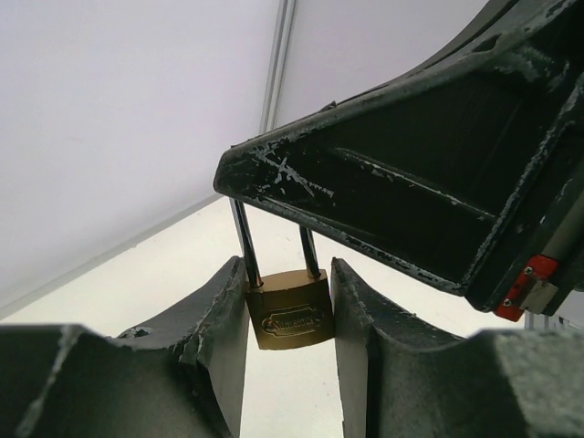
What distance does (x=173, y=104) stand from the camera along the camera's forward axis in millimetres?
649

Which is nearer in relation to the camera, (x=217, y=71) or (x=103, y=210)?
(x=103, y=210)

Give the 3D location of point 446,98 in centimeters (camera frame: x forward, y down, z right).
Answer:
(9.5, -3.3, 4.1)

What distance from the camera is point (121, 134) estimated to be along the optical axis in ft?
1.91

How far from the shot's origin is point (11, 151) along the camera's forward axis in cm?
45.3

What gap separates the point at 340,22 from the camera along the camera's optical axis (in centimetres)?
74.1

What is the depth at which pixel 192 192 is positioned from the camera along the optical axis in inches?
31.80

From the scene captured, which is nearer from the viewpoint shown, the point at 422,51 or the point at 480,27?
the point at 480,27

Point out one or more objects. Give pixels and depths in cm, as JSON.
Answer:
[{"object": "held padlock", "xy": [291, 319], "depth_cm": 12.6}]

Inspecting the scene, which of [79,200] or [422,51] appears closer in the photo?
[79,200]

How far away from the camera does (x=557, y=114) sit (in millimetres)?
86

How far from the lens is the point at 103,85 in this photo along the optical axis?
0.52 meters

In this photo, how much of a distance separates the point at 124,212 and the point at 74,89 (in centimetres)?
24.1

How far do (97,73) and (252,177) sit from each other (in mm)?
516

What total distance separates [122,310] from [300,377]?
298 mm

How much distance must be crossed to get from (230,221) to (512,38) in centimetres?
74.4

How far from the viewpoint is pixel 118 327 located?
0.54 meters

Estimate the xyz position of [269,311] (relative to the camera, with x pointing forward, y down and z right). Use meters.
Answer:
(0.126, 0.031, -0.008)
